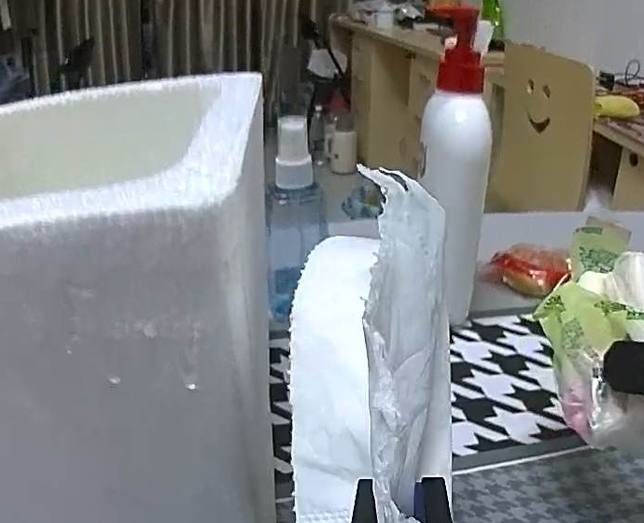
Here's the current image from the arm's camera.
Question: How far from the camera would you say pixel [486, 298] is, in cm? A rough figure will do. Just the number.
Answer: 40

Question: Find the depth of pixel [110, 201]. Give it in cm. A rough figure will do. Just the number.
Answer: 13

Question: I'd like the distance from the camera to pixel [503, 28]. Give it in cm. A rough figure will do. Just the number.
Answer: 242

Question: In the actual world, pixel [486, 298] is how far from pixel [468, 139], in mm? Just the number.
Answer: 132

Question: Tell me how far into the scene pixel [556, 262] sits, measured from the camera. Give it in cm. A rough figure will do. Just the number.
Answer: 40

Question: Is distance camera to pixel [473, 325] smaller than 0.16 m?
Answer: No

